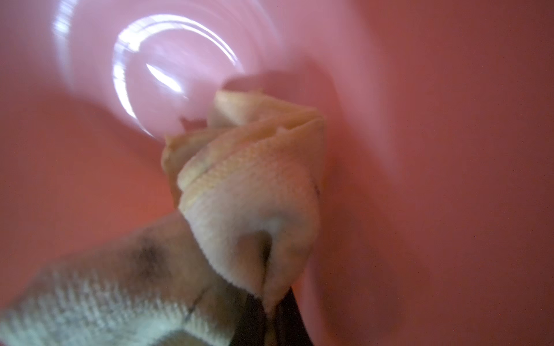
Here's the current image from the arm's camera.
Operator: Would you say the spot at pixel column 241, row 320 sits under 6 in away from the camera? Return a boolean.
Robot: true
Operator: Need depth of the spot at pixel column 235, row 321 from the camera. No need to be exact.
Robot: 3 in
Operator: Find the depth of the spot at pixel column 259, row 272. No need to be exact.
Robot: 3 in
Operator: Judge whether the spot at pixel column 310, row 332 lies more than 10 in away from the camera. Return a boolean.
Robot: false
